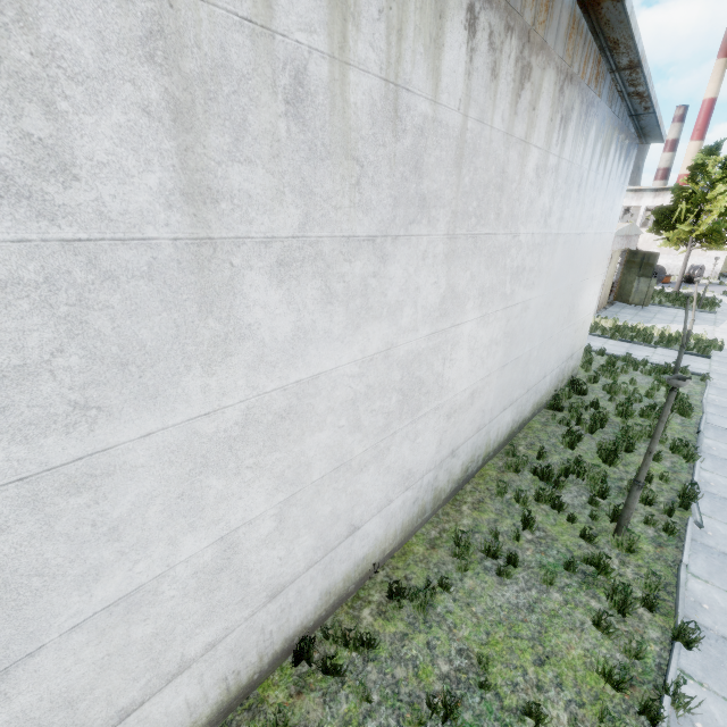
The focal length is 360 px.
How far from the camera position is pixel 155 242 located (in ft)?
7.86

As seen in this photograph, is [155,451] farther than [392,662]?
No

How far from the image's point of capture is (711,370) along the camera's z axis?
15195mm

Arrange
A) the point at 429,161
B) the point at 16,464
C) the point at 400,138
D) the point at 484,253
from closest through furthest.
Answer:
the point at 16,464
the point at 400,138
the point at 429,161
the point at 484,253

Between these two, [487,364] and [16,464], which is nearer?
[16,464]

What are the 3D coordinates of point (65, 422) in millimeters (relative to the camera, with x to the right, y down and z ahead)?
(-1887, 370, 2301)

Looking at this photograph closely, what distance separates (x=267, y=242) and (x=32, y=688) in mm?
3692

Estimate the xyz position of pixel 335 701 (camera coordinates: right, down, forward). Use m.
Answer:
(-0.34, 4.13, 4.44)

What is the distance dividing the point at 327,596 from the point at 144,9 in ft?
20.4

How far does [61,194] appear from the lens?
6.57ft

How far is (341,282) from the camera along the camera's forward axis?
371 cm

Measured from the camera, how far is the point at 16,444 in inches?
84.8

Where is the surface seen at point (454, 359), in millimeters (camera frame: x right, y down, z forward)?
(1529, -66, 6078)

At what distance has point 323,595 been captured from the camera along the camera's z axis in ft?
16.7

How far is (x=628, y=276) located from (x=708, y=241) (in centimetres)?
873

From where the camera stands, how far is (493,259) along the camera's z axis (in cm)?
612

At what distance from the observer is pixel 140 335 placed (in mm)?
2482

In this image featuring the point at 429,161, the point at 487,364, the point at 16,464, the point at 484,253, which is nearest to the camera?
the point at 16,464

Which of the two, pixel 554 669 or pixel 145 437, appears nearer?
pixel 145 437

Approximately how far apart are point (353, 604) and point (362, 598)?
0.18 m

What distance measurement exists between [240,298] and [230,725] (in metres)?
4.90

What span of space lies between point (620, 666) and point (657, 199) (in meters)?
55.7

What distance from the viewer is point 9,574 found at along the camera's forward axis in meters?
2.30
